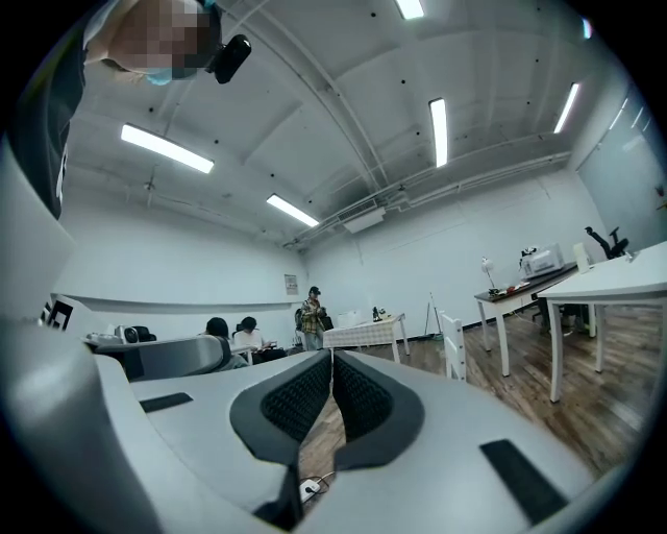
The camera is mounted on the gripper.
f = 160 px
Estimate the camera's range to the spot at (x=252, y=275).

316 cm

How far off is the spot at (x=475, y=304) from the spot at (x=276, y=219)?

468 cm

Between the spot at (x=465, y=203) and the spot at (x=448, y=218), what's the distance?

55 cm

